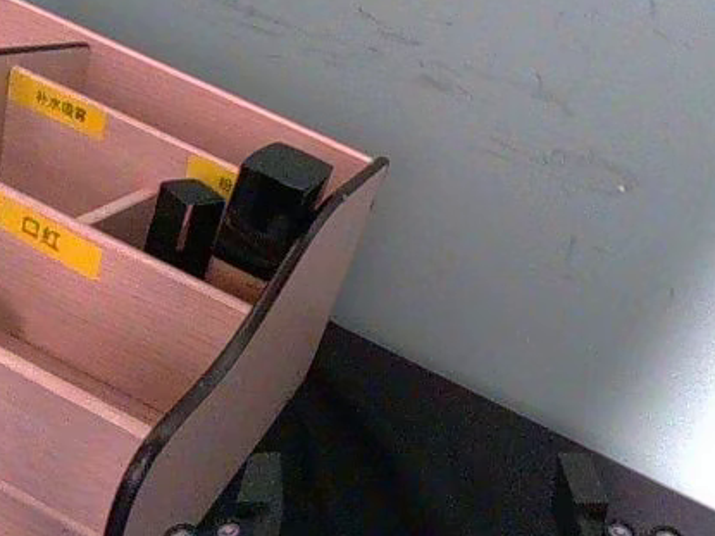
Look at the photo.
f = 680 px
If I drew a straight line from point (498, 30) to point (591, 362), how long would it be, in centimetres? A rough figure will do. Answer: 21 cm or so.
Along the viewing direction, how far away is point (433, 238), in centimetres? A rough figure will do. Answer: Estimated at 42 cm.
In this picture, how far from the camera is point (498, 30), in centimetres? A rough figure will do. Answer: 36 cm or so.
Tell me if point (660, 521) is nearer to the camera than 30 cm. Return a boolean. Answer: false
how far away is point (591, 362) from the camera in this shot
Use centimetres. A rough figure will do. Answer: Maybe 42 cm.
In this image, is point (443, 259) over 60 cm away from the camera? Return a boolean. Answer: false
